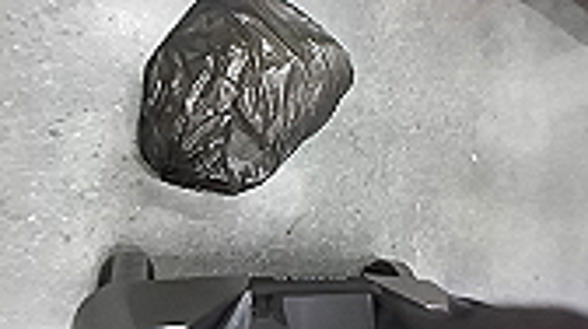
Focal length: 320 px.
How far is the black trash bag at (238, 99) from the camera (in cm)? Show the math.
True size ≈ 25.9 cm
Opposite edges: (168, 39), (296, 149)
Apparent size = √((296 − 168)² + (149 − 39)²) = 169 px
Depth = focal length × true size / apparent size = 320 × 25.9 / 169 = 49.0 cm
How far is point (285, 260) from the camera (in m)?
0.731
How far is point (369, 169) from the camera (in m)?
0.859
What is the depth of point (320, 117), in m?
0.566
